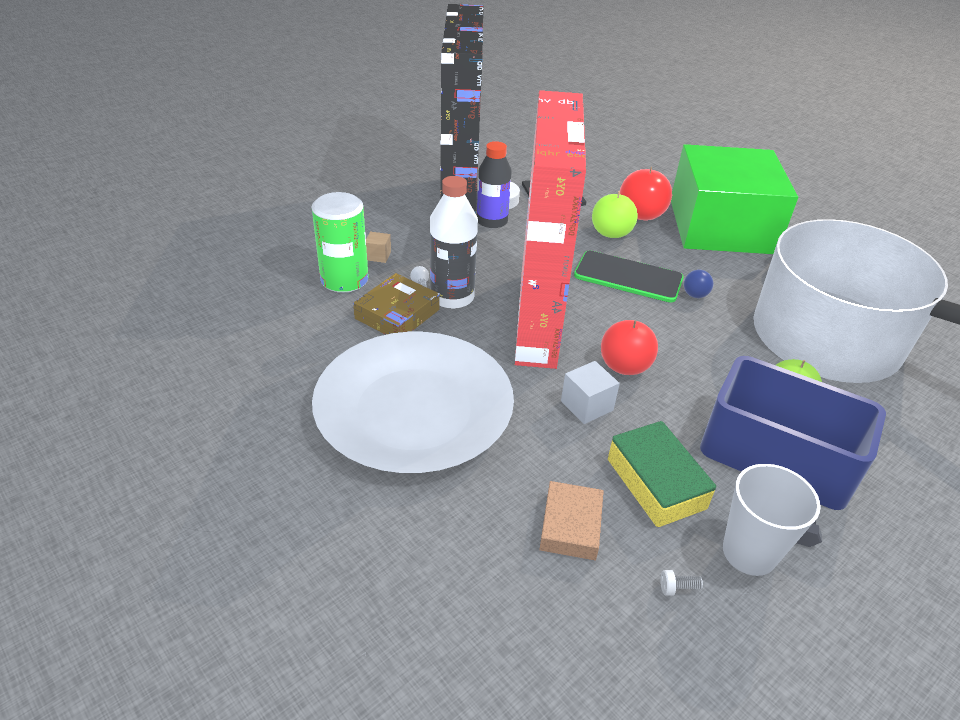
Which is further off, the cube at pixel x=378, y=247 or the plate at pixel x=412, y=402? the cube
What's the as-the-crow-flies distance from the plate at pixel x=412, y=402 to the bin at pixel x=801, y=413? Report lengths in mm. about 441 millimeters
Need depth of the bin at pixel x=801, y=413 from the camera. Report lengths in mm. about 838 millimeters
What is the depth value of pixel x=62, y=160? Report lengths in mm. about 1268 millimeters
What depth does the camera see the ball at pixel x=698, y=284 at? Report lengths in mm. about 1019 millimeters
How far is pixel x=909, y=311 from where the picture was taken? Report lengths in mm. about 851 millimeters
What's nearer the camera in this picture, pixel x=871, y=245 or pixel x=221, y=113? pixel x=871, y=245
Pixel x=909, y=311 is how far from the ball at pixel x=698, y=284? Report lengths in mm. about 259 millimeters
